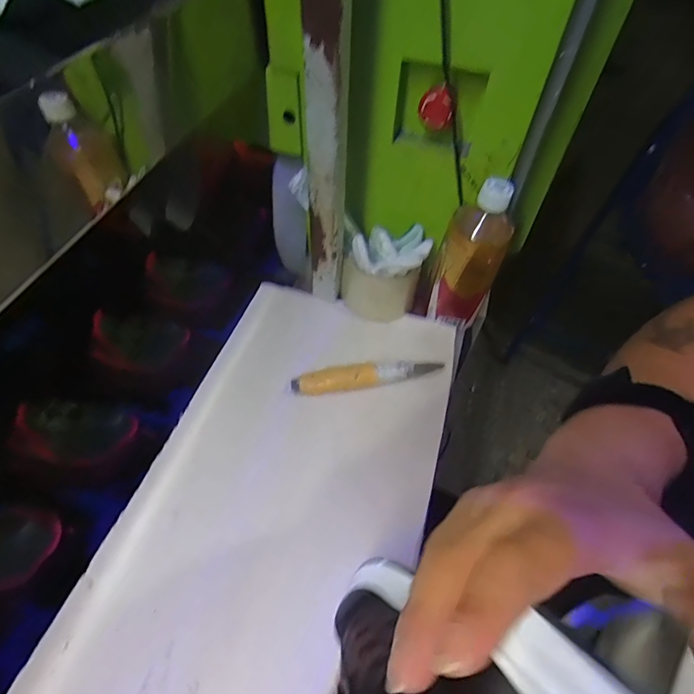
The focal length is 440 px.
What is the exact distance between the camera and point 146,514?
0.40 metres

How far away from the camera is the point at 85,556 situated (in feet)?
1.43

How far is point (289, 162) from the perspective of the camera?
52.9cm

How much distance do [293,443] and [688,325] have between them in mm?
344

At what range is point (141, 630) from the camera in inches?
13.60

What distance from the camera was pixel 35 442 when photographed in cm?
42.3

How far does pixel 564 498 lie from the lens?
190 mm

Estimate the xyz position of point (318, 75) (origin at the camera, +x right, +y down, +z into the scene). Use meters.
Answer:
(-0.022, -0.214, 0.348)

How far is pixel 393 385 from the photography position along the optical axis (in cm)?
48.4

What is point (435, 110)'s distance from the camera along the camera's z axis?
0.43 meters

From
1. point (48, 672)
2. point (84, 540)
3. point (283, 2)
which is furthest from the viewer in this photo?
point (84, 540)

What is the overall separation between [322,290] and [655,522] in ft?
1.37

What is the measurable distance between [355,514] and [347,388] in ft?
0.41

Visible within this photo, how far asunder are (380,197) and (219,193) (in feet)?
0.74

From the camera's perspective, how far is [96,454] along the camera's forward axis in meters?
0.45

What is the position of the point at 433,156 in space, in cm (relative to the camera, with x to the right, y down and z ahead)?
(9.4, -20.7, 47.9)

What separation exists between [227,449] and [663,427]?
356 mm

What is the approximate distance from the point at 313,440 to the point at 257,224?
0.34 meters

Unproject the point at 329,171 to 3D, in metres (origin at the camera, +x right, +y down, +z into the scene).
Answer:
(-0.016, -0.165, 0.417)

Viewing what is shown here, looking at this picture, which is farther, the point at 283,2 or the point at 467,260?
the point at 467,260

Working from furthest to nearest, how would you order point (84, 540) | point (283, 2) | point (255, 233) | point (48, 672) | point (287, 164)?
point (255, 233)
point (287, 164)
point (84, 540)
point (283, 2)
point (48, 672)

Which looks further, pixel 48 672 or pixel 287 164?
pixel 287 164

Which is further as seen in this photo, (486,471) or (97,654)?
(486,471)
